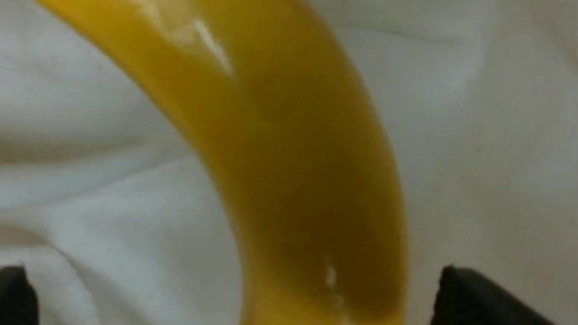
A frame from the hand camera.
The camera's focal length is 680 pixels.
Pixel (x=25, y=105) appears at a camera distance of 160mm.
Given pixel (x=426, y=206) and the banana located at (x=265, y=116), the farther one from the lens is pixel (x=426, y=206).
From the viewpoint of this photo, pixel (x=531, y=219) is 195mm away.
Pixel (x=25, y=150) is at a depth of 160mm.
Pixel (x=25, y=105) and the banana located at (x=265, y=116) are 74mm apart.
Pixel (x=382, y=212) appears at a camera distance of 127mm.
